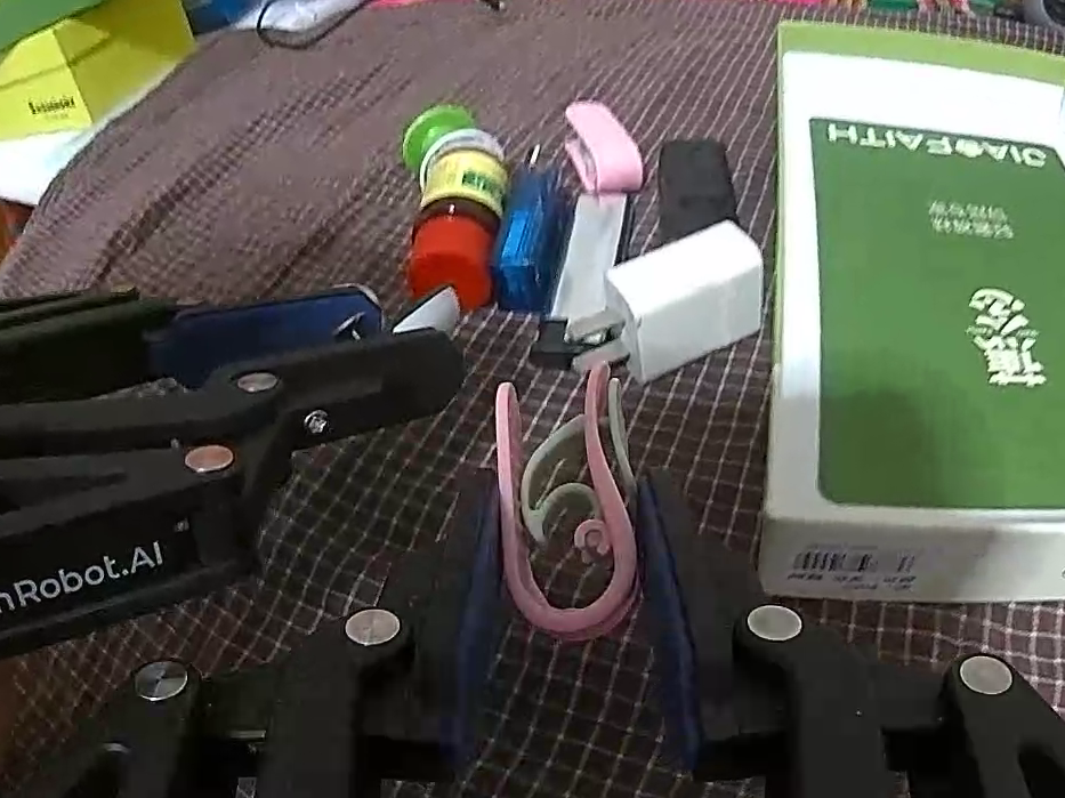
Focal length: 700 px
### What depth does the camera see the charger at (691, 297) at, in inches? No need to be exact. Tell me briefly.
The charger at (691, 297) lies at roughly 7 in from the camera.

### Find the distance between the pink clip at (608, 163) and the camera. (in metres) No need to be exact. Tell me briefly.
The pink clip at (608, 163) appears at a camera distance of 0.25 m.

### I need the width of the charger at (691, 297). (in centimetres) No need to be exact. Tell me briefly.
To grasp the charger at (691, 297), the gripper must open about 3 cm.

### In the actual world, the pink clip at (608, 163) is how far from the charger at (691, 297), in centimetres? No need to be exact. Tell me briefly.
distance from the pink clip at (608, 163) to the charger at (691, 297) is roughly 9 cm

